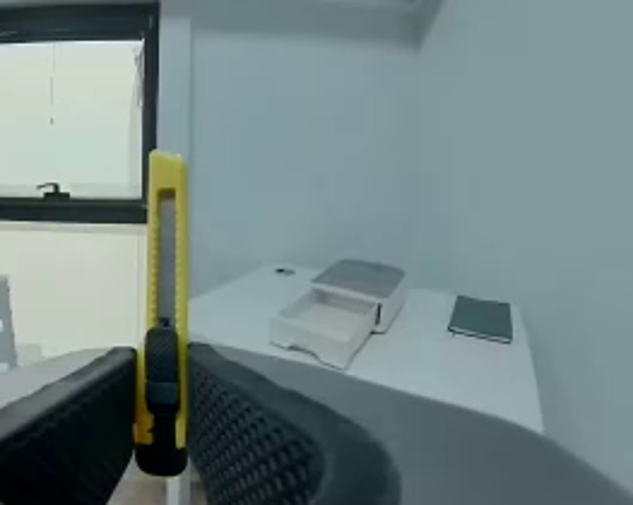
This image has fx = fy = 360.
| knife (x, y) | column 164, row 301 |
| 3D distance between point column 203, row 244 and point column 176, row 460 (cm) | 120.5 |
